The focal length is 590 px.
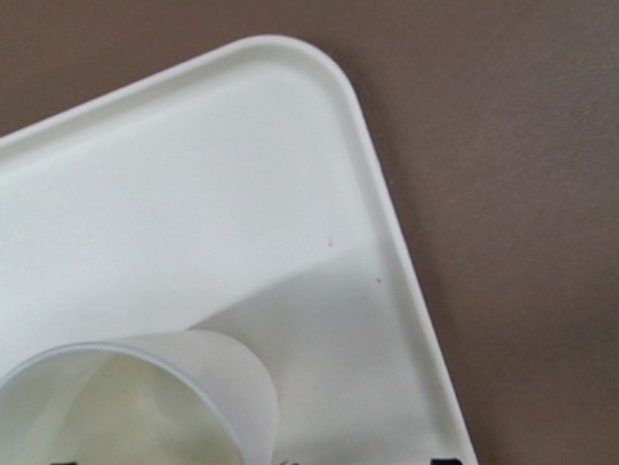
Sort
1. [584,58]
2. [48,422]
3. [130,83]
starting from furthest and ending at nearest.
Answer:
[130,83], [584,58], [48,422]

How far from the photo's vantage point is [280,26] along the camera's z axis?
0.715 feet

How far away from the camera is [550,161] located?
20.6 cm

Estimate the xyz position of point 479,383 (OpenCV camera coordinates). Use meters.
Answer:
(0.060, 0.053, 0.209)

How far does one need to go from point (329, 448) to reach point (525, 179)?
11.8cm

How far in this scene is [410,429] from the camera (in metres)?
0.209

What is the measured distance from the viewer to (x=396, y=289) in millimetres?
208

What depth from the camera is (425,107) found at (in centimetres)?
21.1

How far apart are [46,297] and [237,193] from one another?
87mm

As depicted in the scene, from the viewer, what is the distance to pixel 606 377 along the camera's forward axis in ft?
0.668

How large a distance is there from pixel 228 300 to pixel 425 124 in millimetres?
95

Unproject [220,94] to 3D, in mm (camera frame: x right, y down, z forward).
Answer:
(-32, -50, 217)

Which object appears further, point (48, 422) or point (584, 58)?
point (584, 58)

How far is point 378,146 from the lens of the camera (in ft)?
0.701

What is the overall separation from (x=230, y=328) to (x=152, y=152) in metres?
0.072

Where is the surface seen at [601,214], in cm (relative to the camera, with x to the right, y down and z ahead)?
(9.9, -0.6, 20.4)

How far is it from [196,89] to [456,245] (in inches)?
4.31

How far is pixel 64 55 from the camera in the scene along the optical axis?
0.229 metres

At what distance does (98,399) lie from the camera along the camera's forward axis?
0.194 meters

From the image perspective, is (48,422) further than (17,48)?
No

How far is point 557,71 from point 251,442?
15.8cm

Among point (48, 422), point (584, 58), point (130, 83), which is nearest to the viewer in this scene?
point (48, 422)

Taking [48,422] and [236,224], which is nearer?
[48,422]
